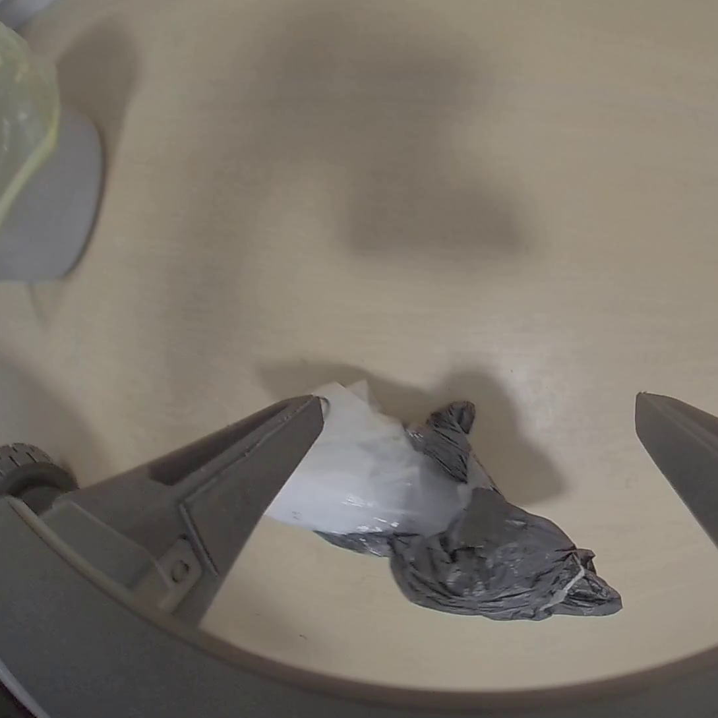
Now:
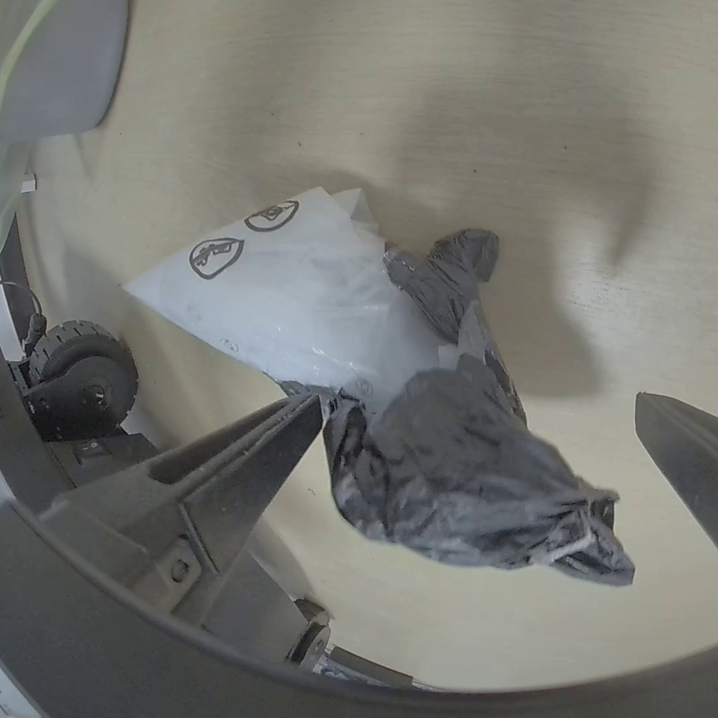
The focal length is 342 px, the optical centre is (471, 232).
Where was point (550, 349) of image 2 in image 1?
[522, 471]
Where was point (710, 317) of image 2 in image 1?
[624, 429]
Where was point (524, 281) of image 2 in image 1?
[498, 428]
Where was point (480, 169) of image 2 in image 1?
[461, 358]
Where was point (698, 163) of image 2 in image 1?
[602, 338]
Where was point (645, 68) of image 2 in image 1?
[565, 284]
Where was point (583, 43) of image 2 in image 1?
[525, 271]
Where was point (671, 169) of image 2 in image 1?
[586, 345]
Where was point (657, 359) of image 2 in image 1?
[595, 463]
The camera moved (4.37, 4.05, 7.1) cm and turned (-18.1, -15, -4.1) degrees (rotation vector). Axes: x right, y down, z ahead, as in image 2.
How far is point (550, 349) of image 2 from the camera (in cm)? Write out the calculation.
Match in image 1: (522, 471)
Lens distortion: too large to triangulate
Depth by eye ≈ 15.5 cm
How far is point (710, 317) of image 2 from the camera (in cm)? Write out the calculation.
Match in image 1: (624, 429)
Lens distortion: too large to triangulate
Depth by eye ≈ 13.3 cm
